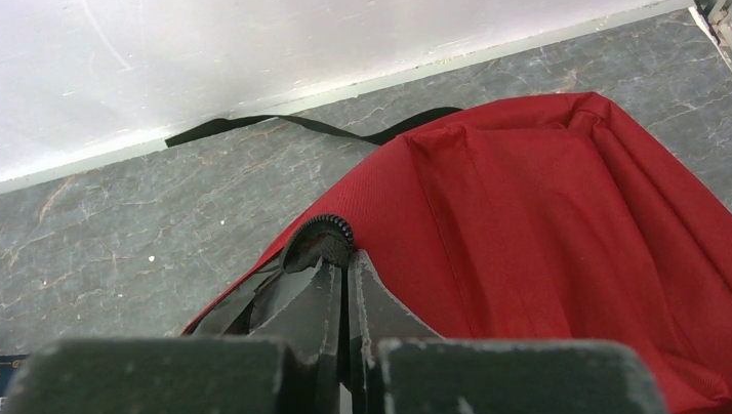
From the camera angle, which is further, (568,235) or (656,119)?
(656,119)

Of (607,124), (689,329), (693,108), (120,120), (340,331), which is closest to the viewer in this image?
(340,331)

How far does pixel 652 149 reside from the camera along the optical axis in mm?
358

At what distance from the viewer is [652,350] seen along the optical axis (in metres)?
0.311

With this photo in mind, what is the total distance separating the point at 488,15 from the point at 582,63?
0.111 metres

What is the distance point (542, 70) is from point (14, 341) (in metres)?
0.693

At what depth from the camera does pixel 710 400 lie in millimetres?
294

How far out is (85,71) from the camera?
1.577ft

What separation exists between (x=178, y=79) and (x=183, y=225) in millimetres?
172

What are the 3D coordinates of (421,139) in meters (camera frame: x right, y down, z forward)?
(0.049, -0.059, 0.391)

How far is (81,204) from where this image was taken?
576 mm

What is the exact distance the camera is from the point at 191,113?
1.860 feet

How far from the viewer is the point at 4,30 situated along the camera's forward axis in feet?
1.384

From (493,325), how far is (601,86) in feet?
0.941

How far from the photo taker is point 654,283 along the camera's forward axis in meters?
0.326

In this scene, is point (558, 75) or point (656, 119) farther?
point (558, 75)

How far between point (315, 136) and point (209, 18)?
166 mm

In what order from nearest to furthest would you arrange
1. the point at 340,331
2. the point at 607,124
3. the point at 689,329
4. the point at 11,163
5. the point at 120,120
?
the point at 340,331, the point at 689,329, the point at 607,124, the point at 120,120, the point at 11,163

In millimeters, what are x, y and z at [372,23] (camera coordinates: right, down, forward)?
(7, -195, 471)

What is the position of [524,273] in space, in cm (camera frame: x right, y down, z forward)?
(11.9, 5.0, 33.7)

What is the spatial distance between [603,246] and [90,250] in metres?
0.565

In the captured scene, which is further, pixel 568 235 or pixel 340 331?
pixel 568 235

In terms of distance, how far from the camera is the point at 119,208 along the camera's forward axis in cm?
55.7
